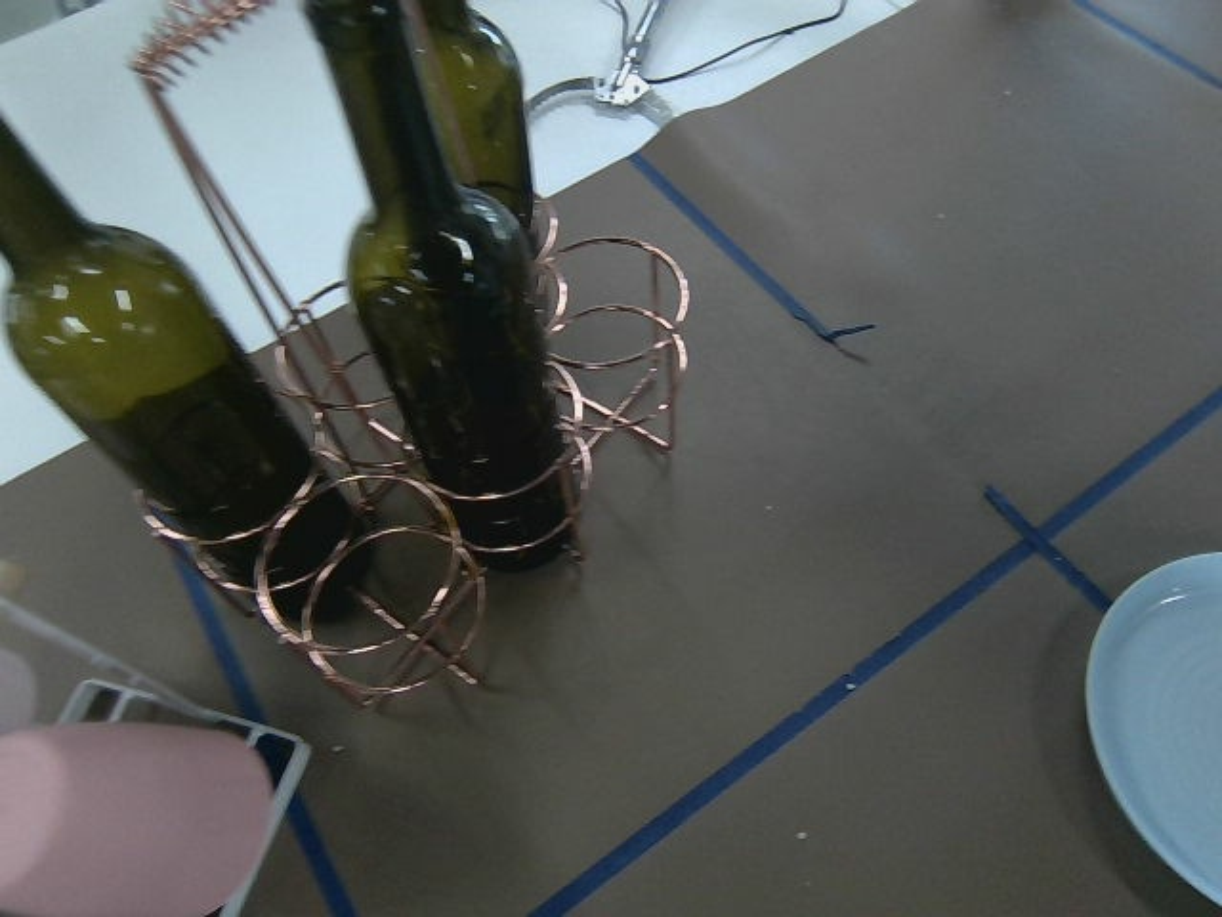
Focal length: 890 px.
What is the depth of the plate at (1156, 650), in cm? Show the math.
Actual span: about 13.6 cm
Edges: (1154, 572), (1154, 849)
Span in pixels = 849 - 572 = 277 px
Distance = focal length * actual span / span in pixels = 890 * 13.6 / 277 = 43.7 cm
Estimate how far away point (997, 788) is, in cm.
43.2
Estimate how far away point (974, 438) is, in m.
0.53
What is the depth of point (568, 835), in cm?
43.2
